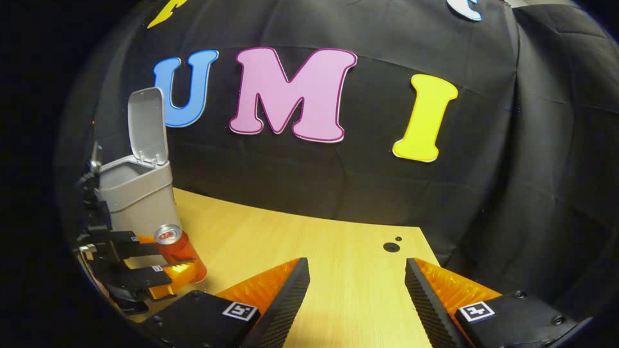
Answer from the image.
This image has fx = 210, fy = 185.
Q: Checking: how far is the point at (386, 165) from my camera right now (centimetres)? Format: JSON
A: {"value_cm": 58.0}
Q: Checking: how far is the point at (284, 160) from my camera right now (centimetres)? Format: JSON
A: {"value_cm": 62.0}
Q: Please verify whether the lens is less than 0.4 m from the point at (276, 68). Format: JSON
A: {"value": false}
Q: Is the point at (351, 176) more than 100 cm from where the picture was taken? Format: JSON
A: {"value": false}
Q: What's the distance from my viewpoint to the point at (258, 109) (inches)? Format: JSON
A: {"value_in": 21.6}
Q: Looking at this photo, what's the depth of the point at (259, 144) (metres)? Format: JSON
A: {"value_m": 0.605}
